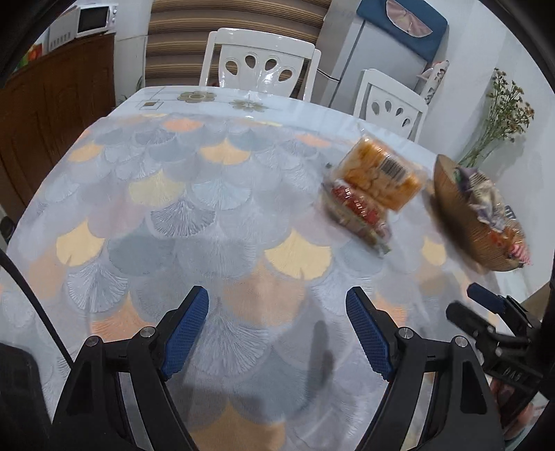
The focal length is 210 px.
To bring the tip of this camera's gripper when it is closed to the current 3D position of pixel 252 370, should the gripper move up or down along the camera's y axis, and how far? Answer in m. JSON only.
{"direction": "down", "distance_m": 0.050}

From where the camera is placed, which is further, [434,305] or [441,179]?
[441,179]

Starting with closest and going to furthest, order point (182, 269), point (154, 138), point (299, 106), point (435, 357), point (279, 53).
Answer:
point (435, 357) → point (182, 269) → point (154, 138) → point (299, 106) → point (279, 53)

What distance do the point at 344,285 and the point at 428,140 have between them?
0.956m

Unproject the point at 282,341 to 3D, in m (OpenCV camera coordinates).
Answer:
(0.005, 0.072, 0.127)

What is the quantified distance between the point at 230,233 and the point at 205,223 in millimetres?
23

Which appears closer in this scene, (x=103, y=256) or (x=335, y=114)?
(x=103, y=256)

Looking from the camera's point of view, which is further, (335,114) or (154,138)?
(335,114)

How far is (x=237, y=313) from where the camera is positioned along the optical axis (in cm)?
13.2

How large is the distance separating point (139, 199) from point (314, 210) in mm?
168

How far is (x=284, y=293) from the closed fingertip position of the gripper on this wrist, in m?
0.022

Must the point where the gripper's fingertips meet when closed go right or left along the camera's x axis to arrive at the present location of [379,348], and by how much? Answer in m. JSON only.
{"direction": "right", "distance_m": 0.042}

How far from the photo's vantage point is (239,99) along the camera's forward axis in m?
0.389

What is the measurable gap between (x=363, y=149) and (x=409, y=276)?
13.8cm

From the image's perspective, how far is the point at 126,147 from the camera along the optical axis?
0.657ft

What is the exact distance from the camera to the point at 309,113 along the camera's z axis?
16.57 inches

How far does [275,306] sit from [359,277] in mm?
81

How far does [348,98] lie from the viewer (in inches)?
37.40

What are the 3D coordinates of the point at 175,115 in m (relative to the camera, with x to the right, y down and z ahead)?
(-0.160, -0.187, 0.277)

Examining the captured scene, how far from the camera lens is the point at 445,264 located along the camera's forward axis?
218 millimetres

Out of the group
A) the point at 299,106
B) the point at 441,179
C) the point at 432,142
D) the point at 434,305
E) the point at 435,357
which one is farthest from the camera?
the point at 432,142

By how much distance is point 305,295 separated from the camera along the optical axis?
15.2 cm

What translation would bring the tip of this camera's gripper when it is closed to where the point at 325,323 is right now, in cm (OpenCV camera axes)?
(3.7, 3.2, 1.1)

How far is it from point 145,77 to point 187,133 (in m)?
1.682

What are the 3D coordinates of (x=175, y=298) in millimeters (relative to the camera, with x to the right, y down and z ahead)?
(-66, 44, 125)

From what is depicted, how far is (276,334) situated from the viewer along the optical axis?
12.9 centimetres

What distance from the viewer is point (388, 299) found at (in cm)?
16.6
